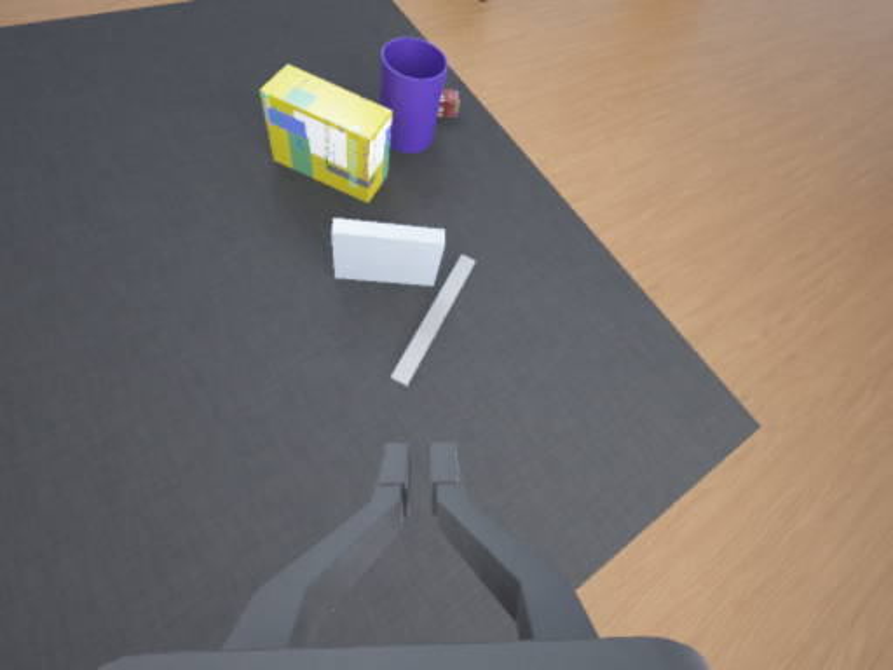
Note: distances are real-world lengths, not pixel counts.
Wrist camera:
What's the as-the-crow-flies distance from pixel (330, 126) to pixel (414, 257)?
16.4 cm

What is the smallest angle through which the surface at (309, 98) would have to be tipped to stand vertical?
90°

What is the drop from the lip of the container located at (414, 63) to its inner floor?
10.0 cm

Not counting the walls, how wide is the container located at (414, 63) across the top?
7.2 cm

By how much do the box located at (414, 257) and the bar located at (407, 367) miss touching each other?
1.0 cm

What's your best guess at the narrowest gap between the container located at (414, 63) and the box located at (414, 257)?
18.5 cm

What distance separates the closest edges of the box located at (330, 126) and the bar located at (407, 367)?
13.1 cm

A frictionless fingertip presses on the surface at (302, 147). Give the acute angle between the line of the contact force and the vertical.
90°

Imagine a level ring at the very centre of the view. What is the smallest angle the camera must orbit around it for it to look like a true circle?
28°

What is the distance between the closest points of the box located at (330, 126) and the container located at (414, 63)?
4.5 cm

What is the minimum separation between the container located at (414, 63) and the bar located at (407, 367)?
17.1 cm

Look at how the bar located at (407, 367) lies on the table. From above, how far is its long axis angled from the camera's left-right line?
65°

